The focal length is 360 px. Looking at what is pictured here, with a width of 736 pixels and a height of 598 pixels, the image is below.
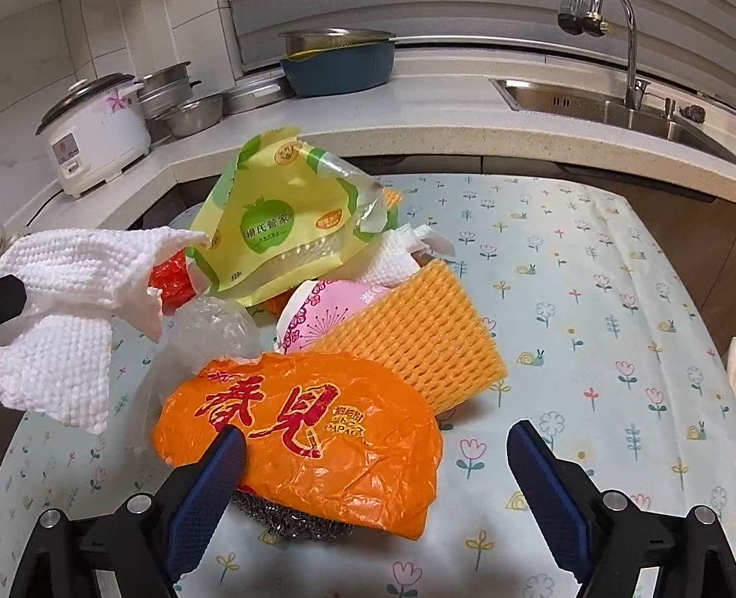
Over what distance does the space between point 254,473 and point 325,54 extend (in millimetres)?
772

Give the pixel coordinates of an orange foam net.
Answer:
(422,338)

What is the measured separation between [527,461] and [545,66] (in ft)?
3.397

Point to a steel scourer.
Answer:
(295, 523)

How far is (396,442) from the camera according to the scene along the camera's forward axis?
118mm

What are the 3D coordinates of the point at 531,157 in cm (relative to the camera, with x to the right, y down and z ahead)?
(21.5, -19.4, 42.0)

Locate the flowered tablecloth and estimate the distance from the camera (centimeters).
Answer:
(579, 268), 28.3 centimeters

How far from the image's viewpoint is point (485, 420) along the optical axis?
19.5cm

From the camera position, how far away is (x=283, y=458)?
0.375 feet

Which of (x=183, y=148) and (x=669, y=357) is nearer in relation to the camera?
(x=669, y=357)

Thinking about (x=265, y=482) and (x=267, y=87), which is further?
(x=267, y=87)

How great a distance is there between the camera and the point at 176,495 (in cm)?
7.0

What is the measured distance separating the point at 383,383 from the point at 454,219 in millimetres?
269

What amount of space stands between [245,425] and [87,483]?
8.03 inches

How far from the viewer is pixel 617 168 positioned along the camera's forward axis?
389 millimetres

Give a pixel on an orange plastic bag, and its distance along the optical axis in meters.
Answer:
(312, 436), 0.119 meters

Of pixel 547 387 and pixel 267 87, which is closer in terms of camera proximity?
pixel 547 387

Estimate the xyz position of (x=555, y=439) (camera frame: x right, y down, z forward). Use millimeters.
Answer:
(109, 79, 176)

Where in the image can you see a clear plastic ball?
(214,326)

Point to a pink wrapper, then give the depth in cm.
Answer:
(330, 303), 23.0 cm

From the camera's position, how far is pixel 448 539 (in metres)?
0.147

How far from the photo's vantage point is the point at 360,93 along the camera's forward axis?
0.693 meters

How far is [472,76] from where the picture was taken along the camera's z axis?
0.800m
